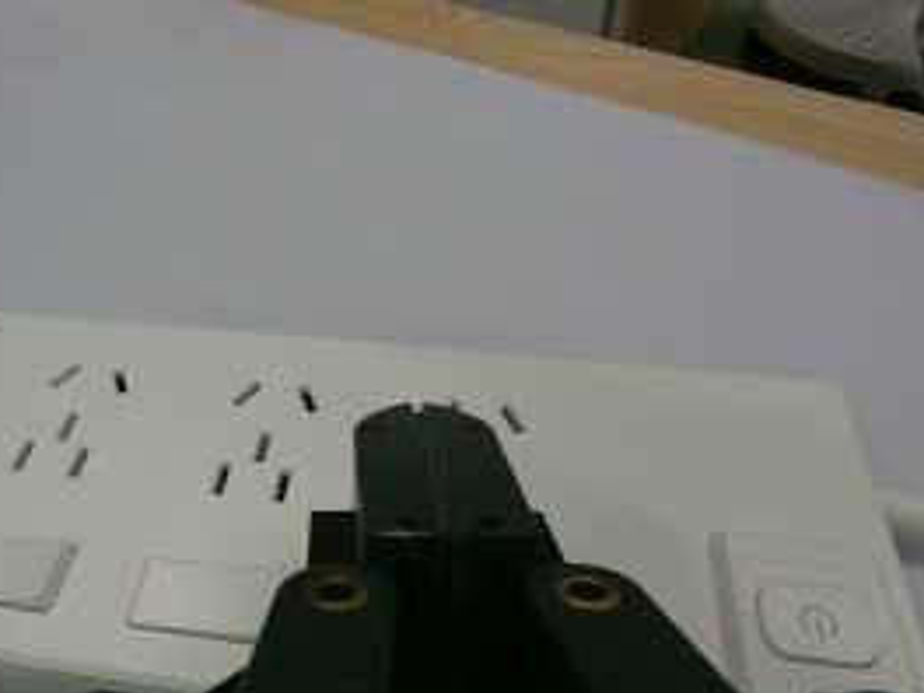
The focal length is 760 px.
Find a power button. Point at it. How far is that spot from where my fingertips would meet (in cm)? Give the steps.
Where the fingertips would meet: at (412, 463), depth ≈ 11.2 cm
Power button: at (813, 617), depth ≈ 12.6 cm
Forward = object depth - fingertip depth = 12.6 - 11.2 = 1.4 cm
Right of the fingertips ≈ 6.8 cm
Down from the fingertips ≈ 2.6 cm
Straight-line distance = √(forward² + right² + down²) = √(1.4² + 6.8² + 2.6²) = 7.4 cm
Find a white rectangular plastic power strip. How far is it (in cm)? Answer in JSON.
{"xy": [36, 551], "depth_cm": 14.3}
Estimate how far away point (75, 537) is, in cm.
14.6
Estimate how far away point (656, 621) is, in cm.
6.7
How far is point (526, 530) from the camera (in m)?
0.08
